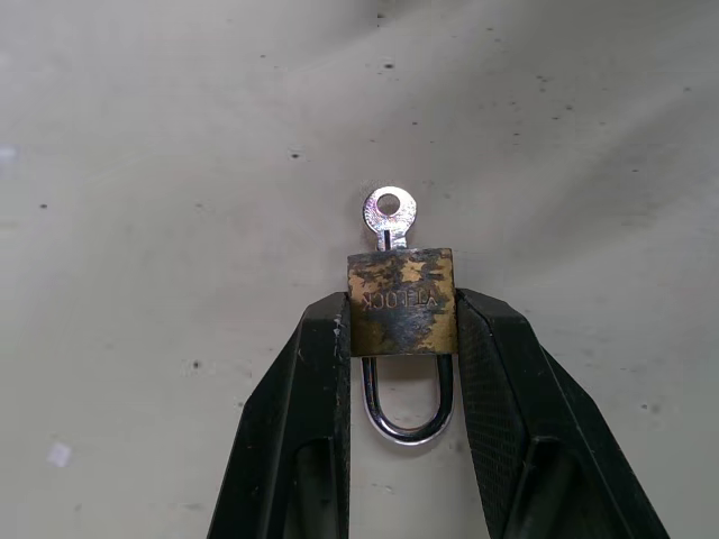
the brass padlock at pixel (400, 302) camera distance: 94 mm
viewer distance to the key at pixel (389, 216): 106 mm
the silvery shackle at pixel (407, 402) z distance from camera: 97 mm
larger camera distance pixel (513, 464) or pixel (190, 325): pixel (190, 325)
